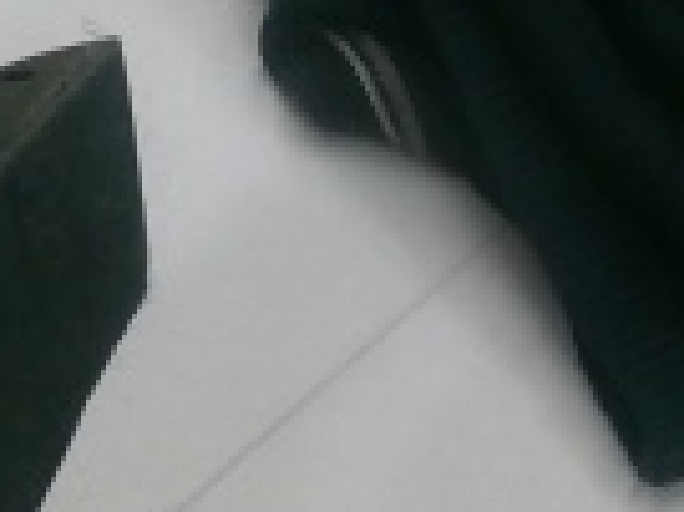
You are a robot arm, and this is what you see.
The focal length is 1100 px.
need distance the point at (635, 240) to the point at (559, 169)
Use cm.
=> 2.1 centimeters
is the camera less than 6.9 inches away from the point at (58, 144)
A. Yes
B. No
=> A.
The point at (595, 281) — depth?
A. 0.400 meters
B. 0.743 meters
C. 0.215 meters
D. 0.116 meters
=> C.
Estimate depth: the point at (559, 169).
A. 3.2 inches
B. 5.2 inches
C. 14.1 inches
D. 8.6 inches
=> D.
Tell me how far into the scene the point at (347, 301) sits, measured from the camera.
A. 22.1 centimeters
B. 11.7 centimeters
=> A.
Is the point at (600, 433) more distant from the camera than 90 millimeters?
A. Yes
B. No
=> A.
